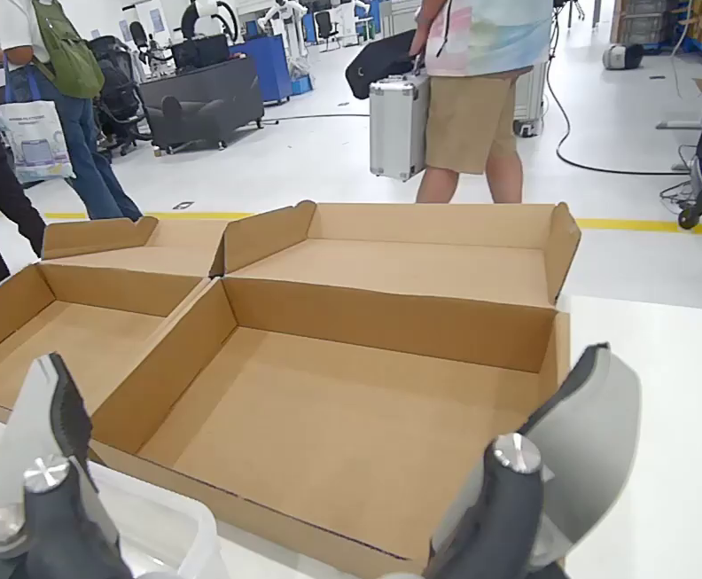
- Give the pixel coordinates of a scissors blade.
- no scissors blade in view
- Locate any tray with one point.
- x=198, y=524
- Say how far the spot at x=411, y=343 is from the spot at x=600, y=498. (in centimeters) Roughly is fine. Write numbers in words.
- thirty-two centimetres
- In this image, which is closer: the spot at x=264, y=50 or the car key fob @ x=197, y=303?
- car key fob not visible
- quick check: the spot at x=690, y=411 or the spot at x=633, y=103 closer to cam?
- the spot at x=690, y=411
